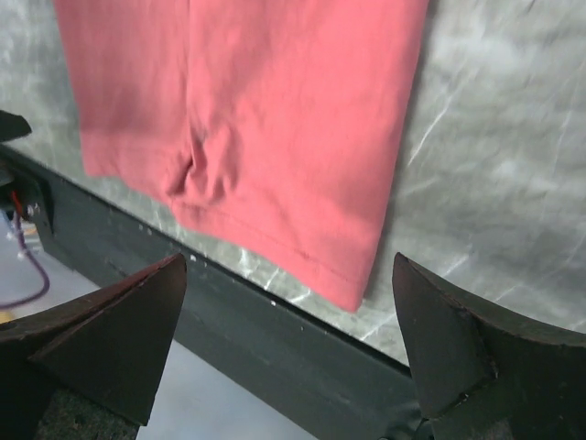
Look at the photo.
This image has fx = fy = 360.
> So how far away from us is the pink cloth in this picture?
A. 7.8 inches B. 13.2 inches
A. 7.8 inches
